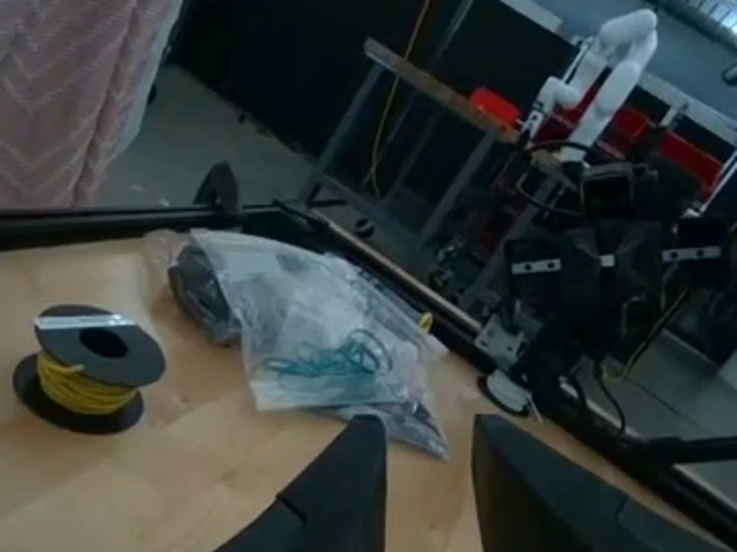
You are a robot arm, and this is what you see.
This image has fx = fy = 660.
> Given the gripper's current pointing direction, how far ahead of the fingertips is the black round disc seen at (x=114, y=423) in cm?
About 20.7 centimetres.
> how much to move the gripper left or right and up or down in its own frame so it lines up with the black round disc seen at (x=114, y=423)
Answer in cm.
Left by 14.6 centimetres, down by 10.6 centimetres.
